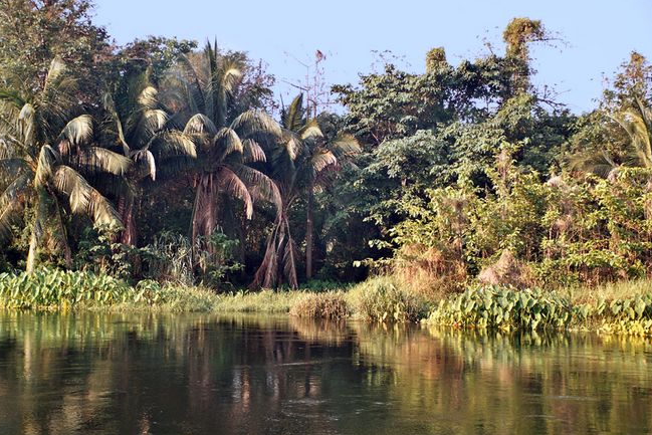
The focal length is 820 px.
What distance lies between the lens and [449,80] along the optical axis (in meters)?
34.0

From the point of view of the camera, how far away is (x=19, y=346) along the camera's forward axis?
1449cm

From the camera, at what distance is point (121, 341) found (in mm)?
15625

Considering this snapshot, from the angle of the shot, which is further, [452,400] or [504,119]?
[504,119]

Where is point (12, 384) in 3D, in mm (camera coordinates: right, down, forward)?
(-3896, 2072, 10193)

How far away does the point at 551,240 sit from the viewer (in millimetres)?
24042

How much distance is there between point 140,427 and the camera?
7827 millimetres

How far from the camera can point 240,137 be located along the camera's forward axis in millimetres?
31425

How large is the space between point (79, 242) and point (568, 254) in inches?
647

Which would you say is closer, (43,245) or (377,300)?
(377,300)

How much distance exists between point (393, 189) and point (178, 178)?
8659 mm

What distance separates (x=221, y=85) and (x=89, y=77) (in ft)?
16.9

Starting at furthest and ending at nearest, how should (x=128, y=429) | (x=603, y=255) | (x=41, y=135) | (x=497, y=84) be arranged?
(x=497, y=84), (x=41, y=135), (x=603, y=255), (x=128, y=429)

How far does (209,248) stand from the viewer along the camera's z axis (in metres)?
30.7

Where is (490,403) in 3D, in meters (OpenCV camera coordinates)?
(1.85, 2.09, 9.25)

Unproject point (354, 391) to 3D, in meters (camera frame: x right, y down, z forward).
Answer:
(0.35, 2.14, 10.13)

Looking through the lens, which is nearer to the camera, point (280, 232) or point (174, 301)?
point (174, 301)

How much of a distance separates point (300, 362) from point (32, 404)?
490cm

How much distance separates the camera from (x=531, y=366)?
40.9ft

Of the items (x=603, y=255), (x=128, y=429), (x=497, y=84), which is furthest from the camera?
(x=497, y=84)

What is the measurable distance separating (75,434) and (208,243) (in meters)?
23.2

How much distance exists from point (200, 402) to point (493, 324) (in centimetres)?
1145

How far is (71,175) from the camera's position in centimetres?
2771
